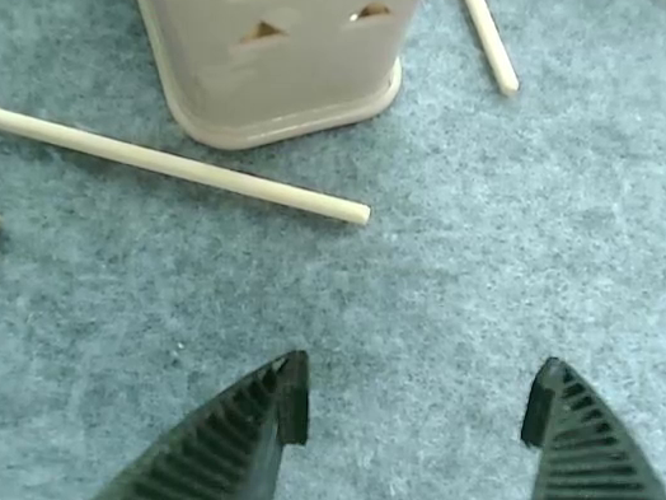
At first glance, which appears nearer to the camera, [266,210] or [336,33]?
[336,33]

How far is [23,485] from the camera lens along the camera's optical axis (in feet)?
0.454

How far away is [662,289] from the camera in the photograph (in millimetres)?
177

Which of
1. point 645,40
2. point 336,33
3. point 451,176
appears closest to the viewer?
point 336,33

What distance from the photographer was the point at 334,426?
0.500 feet

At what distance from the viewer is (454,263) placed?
171 millimetres

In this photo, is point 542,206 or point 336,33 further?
point 542,206

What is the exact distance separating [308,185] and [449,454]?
8.6 centimetres

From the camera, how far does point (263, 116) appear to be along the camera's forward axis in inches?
6.48

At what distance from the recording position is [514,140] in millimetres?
187

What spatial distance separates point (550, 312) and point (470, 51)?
0.091 metres

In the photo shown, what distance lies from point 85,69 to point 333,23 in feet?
0.273

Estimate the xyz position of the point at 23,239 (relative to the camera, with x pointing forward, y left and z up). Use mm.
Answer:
(157, 83, 3)

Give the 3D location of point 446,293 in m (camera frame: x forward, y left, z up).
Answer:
(0.168, -0.034, -0.013)

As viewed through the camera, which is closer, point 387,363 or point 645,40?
point 387,363

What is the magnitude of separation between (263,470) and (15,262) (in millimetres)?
98

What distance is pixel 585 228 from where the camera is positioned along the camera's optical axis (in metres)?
0.180

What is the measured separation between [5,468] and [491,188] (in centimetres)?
15.3

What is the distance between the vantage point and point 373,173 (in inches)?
6.95

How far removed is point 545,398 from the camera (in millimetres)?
118

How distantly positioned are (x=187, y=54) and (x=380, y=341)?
8.9 centimetres

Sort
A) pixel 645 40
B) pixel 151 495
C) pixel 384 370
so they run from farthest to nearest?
pixel 645 40 → pixel 384 370 → pixel 151 495

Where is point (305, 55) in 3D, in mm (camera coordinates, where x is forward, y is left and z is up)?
(143, 7, 48)
